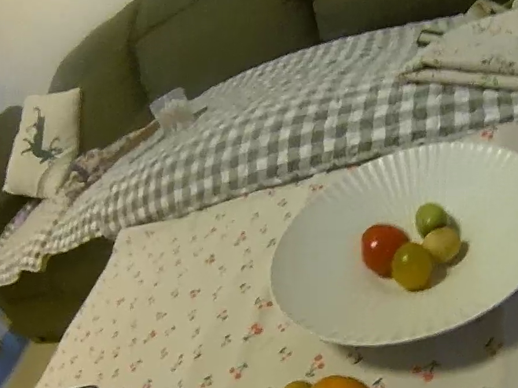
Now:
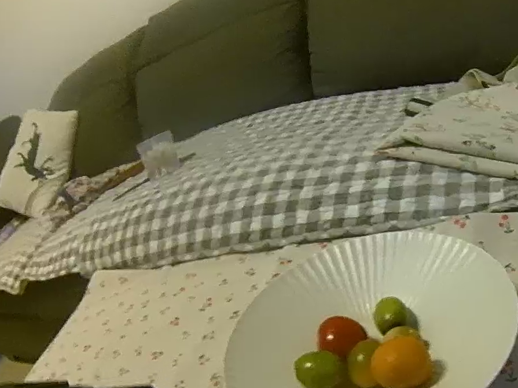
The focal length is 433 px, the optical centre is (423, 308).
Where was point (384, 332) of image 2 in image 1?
[425, 234]
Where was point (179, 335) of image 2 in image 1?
[215, 271]
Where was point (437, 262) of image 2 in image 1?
[471, 168]
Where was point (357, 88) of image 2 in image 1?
[364, 29]
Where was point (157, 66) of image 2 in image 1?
[157, 32]
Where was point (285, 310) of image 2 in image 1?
[324, 226]
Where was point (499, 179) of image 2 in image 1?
out of view
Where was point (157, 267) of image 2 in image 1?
[183, 215]
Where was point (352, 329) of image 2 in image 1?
[394, 235]
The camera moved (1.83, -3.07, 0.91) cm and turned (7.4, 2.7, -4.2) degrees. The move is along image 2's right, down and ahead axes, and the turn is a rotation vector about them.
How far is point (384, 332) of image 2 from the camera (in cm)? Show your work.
Match in image 1: (425, 234)
Lens distortion: small
Corrected for the turn = (425, 234) rotated by (-7.4, -2.7, 4.2) degrees = (408, 290)
Parallax in y = 290 - 332 = -42 px
Pixels from centre = 290 - 308 = -18 px
Depth = (focal length * move down - pixels from centre * move ahead) / parallax = (433 * (-3.07) - (-18) * 0.91) / (-42) = (-1329.31 - (-16.38)) / (-42) = -1312.93 / (-42) = 31.3 cm
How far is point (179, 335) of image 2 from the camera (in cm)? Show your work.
Match in image 1: (215, 271)
Lens distortion: too large to triangulate
Depth ≈ 39.6 cm
